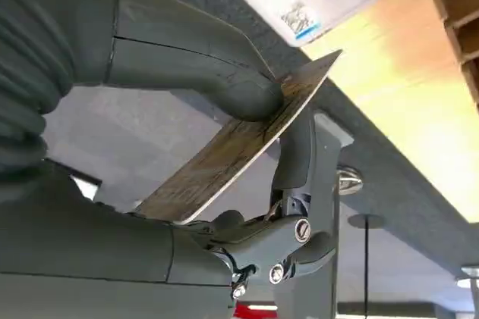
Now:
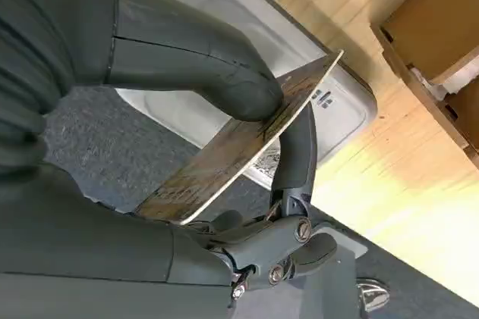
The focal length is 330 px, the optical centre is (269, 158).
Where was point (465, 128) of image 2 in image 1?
[452, 7]
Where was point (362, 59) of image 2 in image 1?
out of view
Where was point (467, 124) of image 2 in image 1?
[454, 4]
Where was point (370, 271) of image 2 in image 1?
[350, 162]
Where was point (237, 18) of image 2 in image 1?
out of view
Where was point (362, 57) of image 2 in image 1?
out of view
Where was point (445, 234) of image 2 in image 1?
[420, 114]
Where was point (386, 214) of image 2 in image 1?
[376, 87]
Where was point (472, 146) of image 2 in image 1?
[450, 20]
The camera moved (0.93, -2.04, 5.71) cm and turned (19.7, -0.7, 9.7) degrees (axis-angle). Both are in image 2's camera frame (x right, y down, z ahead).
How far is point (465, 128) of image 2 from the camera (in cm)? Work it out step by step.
Same point in image 1: (452, 7)
Lens distortion: small
Without the rotation = (452, 7) rotated by (-19.7, 0.7, -9.7) degrees = (422, 103)
Disparity in x = 422 - 465 = -43 px
Pixels from centre = 422 - 269 = 153 px
Depth = (focal length * move right - pixels from centre * move ahead) / disparity = (330 * 0.93 - 153 * 5.71) / (-43) = (306.9 - 873.63) / (-43) = -566.73 / (-43) = 13.2 cm
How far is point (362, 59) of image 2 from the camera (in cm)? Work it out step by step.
Same point in image 1: out of view, so can't triangulate
Estimated depth ~ 18.5 cm
